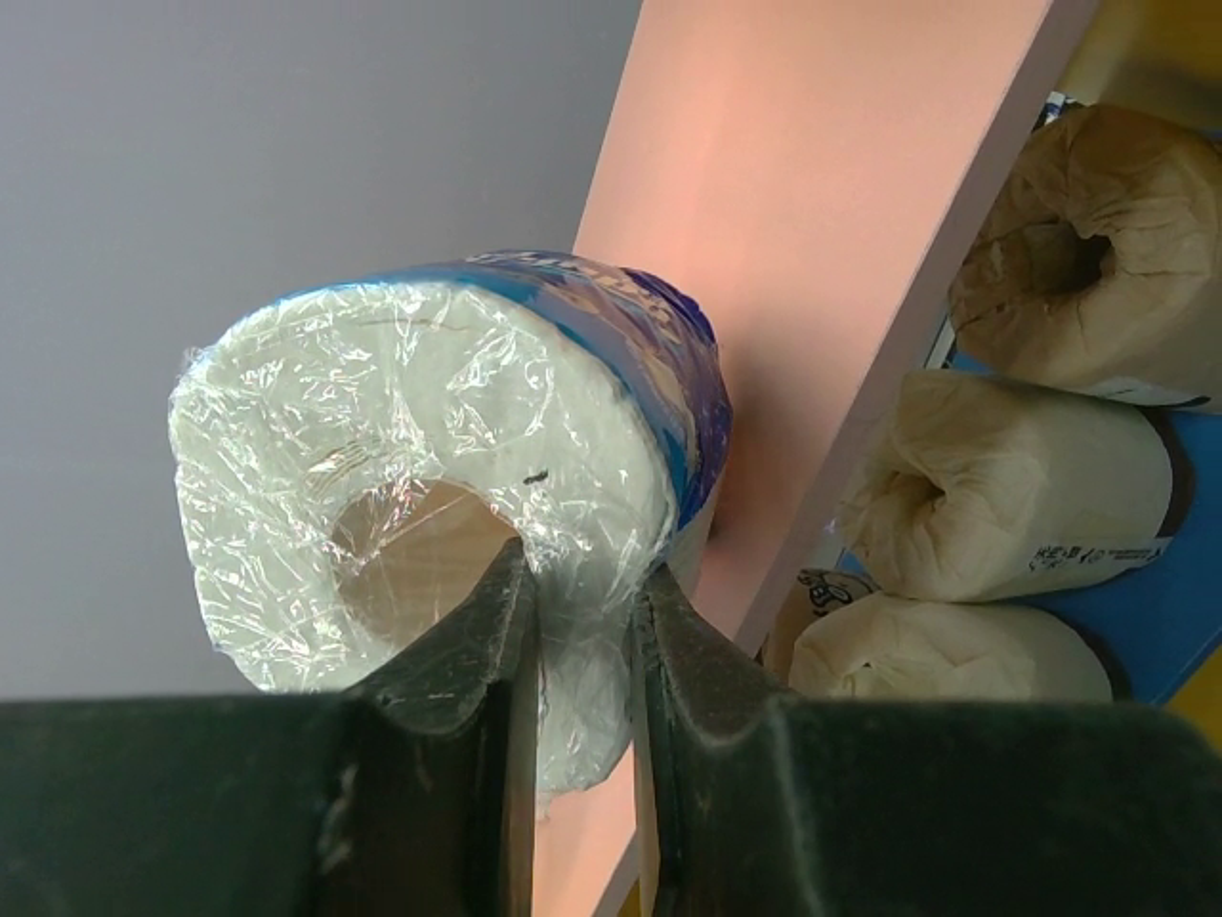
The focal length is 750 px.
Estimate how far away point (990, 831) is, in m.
0.030
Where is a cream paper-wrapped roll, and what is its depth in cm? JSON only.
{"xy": [888, 648], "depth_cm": 33.0}
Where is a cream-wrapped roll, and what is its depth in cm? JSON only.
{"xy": [1089, 285], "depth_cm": 29.5}
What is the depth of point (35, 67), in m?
0.389
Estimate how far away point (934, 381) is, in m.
0.334
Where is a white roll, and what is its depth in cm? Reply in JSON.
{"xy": [379, 428], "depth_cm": 13.0}
